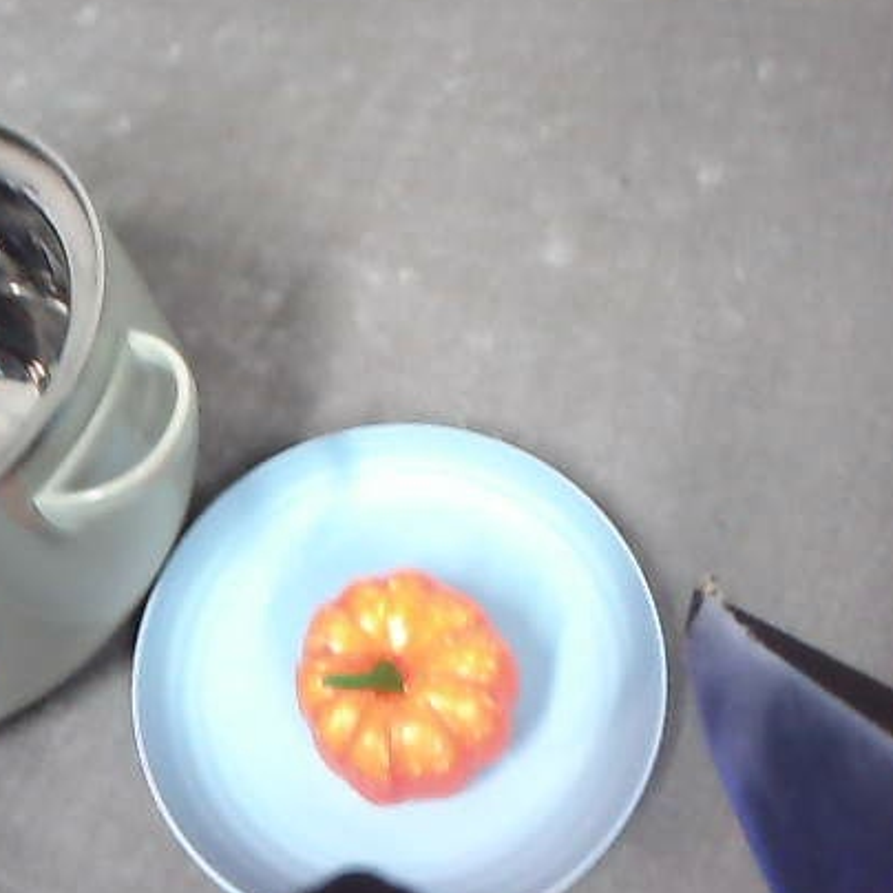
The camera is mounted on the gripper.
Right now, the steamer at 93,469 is 22.0 cm from the gripper tips.
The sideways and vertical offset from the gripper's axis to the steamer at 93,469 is 8.4 cm to the left and 6.4 cm down.
